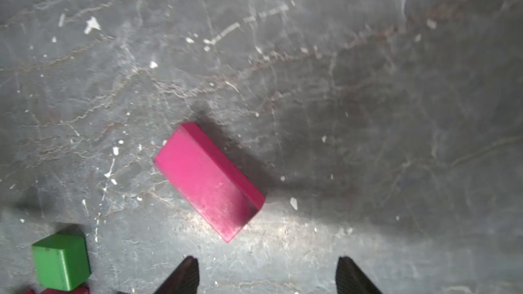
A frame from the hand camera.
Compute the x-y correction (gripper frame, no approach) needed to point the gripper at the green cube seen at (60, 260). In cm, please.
Left by 14.4 cm and down by 4.4 cm

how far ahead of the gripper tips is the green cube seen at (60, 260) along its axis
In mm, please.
34 mm

